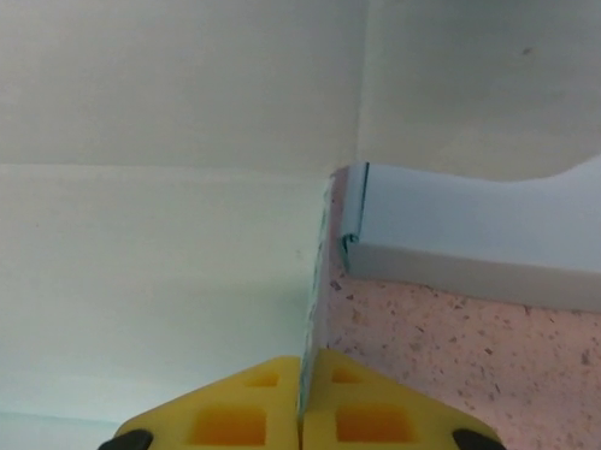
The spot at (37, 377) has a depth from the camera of 161 millimetres.
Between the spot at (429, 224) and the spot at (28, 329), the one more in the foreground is the spot at (28, 329).
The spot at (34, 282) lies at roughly 122 millimetres from the camera.
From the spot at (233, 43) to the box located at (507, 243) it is 124 millimetres.
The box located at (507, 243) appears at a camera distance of 159 millimetres.
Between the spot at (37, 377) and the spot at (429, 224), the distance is 145 millimetres.
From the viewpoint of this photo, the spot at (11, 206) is 103 millimetres away.
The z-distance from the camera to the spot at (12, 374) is 161 millimetres.
